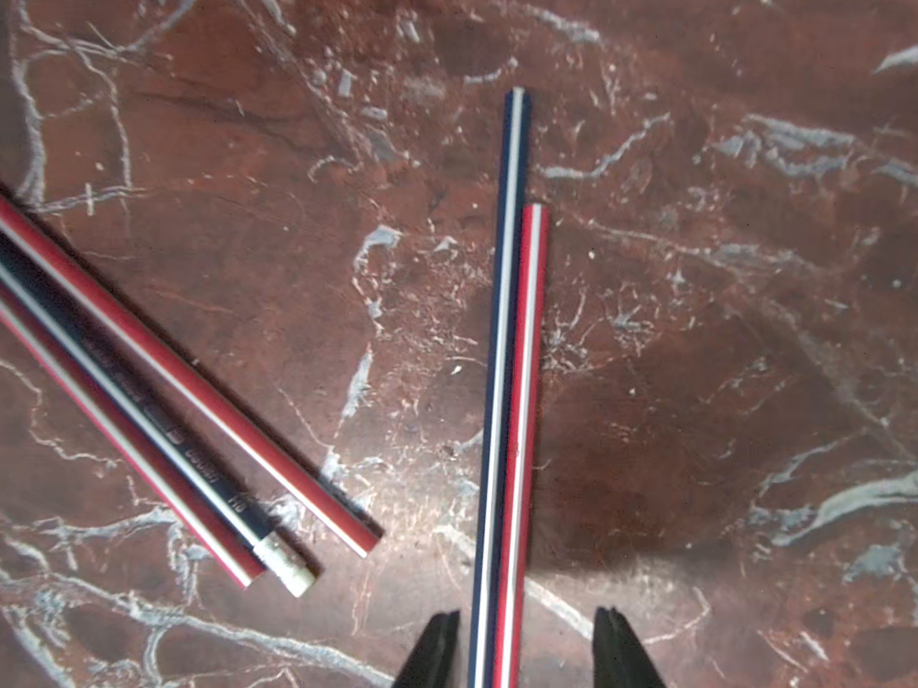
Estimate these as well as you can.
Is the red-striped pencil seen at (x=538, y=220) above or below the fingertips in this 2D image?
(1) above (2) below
(1) above
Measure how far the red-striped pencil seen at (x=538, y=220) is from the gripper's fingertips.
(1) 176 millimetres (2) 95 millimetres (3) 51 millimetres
(2) 95 millimetres
